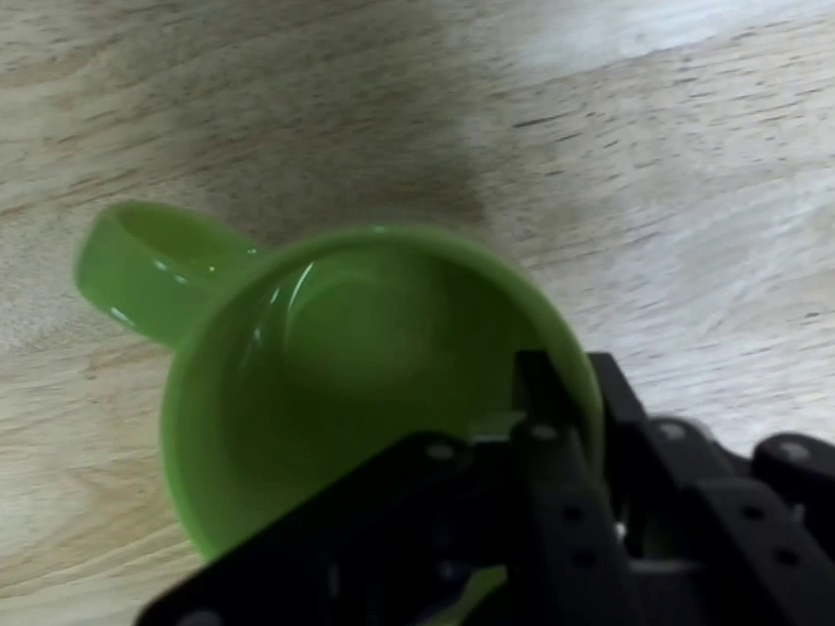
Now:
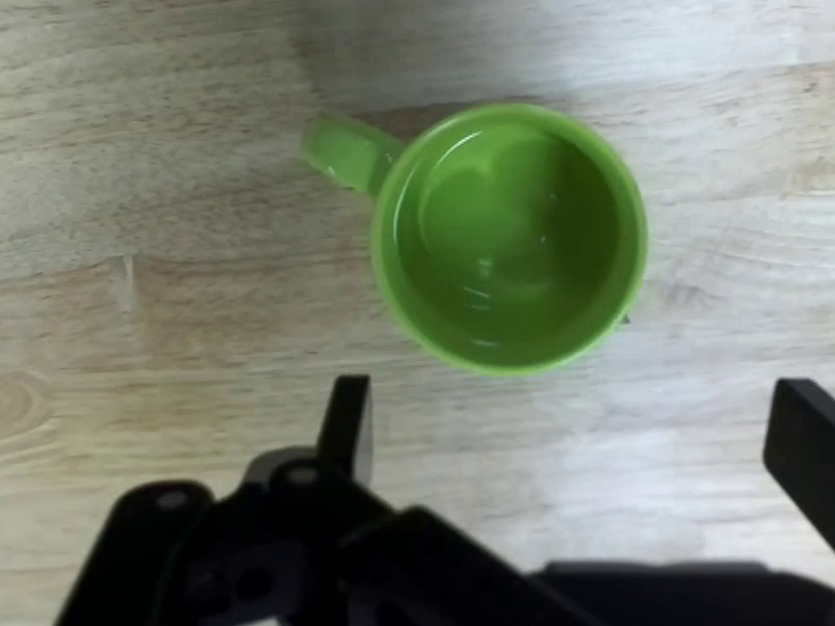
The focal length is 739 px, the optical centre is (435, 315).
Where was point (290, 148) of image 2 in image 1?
[471, 135]
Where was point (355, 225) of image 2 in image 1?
[562, 218]
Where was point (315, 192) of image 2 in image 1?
[508, 184]
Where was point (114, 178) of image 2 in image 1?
[260, 203]
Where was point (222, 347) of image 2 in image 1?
hidden
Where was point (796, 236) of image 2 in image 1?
out of view
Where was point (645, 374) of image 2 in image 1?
out of view
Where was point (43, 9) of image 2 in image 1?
[159, 9]
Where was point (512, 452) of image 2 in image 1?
hidden
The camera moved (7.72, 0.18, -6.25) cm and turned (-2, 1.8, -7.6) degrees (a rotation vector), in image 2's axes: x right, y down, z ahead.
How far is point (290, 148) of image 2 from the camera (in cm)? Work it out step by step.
In image 1: (471, 135)
Lens distortion: small
Corrected for the turn = (471, 135) rotated by (2, -1.8, 7.6) degrees = (473, 113)
Shift in x = 473 - 290 = 183 px
Pixels from centre = 473 - 435 = 38 px
Depth = (focal length × move right - pixels from centre × move ahead) / shift = (739 × 7.72 - 38 × (-6.25)) / 183 = (5705.08 - (-237.5)) / 183 = 5942.58 / 183 = 32.5 cm
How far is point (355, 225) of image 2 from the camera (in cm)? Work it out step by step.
In image 1: (562, 218)
Lens distortion: small
Corrected for the turn = (562, 218) rotated by (2, -1.8, 7.6) degrees = (552, 208)
Shift in x = 552 - 355 = 197 px
Pixels from centre = 552 - 435 = 117 px
Depth = (focal length × move right - pixels from centre × move ahead) / shift = (739 × 7.72 - 117 × (-6.25)) / 197 = (5705.08 - (-731.25)) / 197 = 6436.33 / 197 = 32.7 cm
